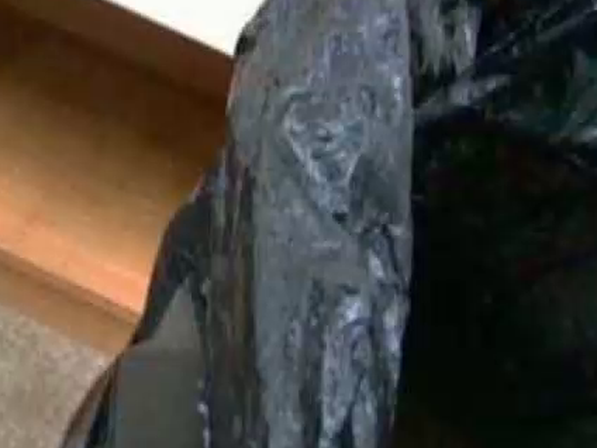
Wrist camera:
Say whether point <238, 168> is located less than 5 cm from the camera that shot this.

No

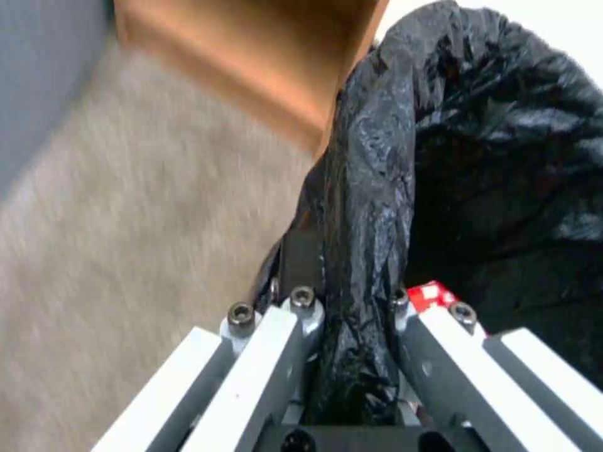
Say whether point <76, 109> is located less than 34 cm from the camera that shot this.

No

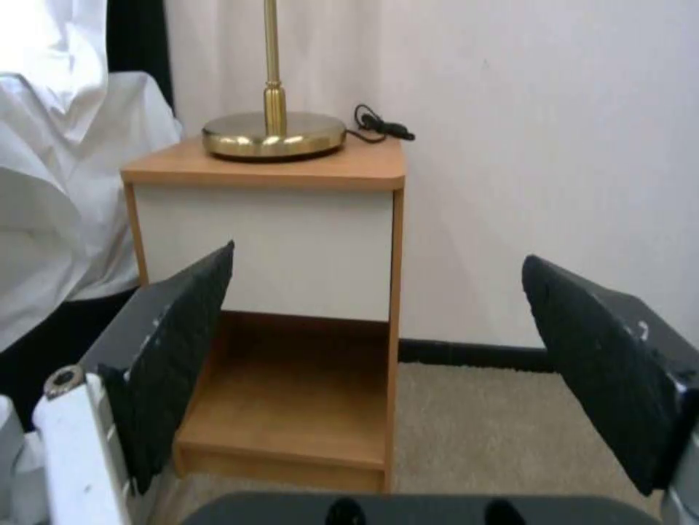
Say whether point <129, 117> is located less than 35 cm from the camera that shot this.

No

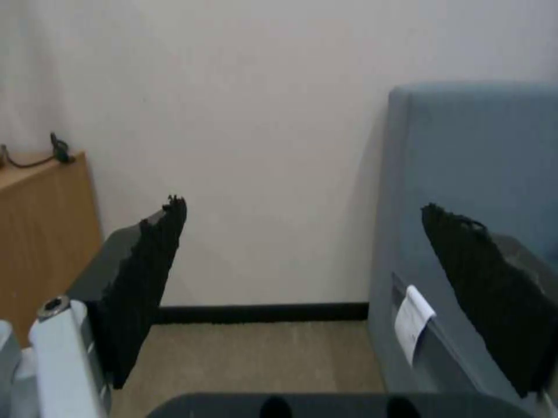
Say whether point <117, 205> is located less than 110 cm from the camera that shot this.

Yes

